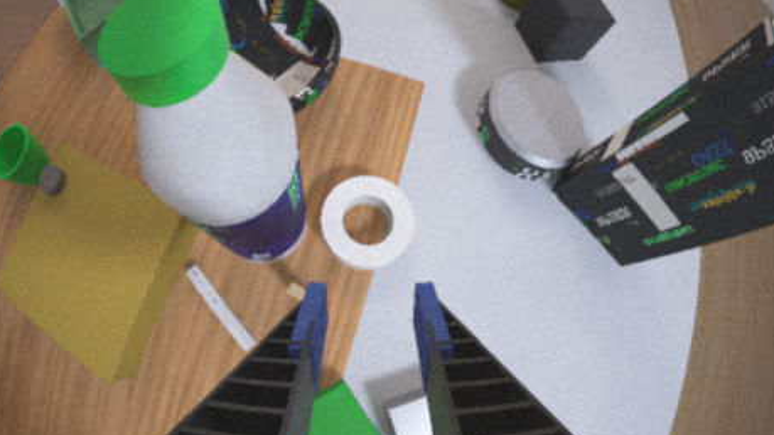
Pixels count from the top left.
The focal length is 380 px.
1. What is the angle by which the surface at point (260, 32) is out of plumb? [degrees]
47
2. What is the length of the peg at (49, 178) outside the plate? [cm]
0.9
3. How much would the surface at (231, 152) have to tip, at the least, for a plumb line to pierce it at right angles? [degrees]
66
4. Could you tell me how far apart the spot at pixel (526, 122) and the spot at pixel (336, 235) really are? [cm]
15.4
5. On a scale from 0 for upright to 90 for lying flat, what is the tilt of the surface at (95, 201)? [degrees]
90
